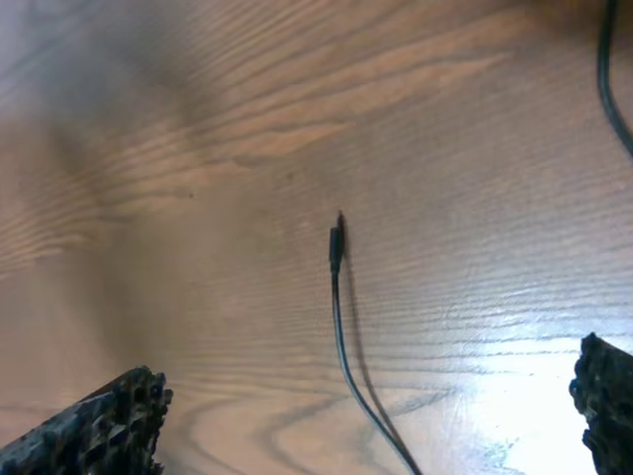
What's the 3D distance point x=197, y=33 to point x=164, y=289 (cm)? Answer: 22.6 cm.
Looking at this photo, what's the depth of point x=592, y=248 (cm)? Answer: 20.3 cm.
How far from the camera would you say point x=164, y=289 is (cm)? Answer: 41.4 cm.
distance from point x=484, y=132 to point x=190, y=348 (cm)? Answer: 31.5 cm.
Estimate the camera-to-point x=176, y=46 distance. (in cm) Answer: 35.8 cm.
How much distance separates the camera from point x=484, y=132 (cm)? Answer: 22.7 cm.
